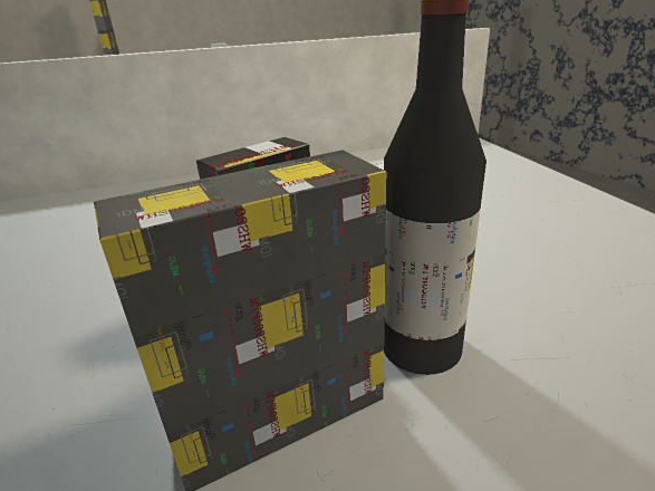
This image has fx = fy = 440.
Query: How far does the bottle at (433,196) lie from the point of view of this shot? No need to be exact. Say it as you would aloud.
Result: thirty-one centimetres
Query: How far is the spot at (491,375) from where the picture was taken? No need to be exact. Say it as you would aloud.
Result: thirty-nine centimetres
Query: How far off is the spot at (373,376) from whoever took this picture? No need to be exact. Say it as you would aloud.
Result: thirty-five centimetres
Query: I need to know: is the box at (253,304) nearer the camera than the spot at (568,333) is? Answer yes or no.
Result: yes
